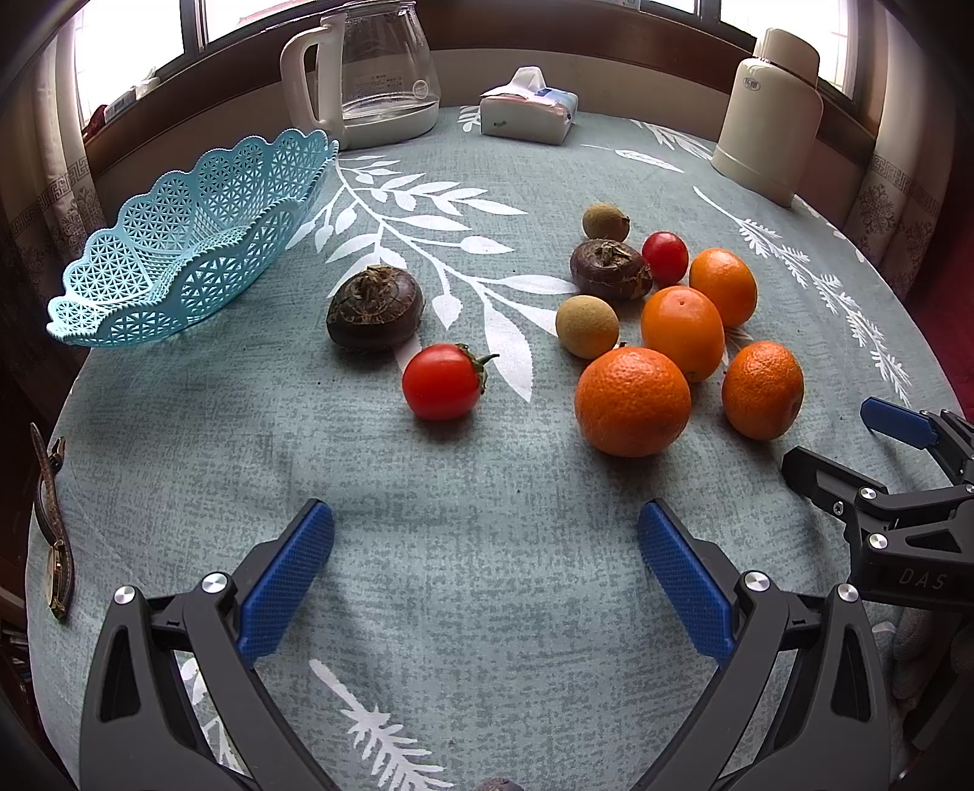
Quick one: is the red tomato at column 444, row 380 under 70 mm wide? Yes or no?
yes

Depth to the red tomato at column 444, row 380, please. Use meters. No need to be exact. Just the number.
0.12

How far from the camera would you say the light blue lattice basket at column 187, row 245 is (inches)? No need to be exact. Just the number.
8

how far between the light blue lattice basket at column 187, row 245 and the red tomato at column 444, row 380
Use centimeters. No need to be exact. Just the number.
26

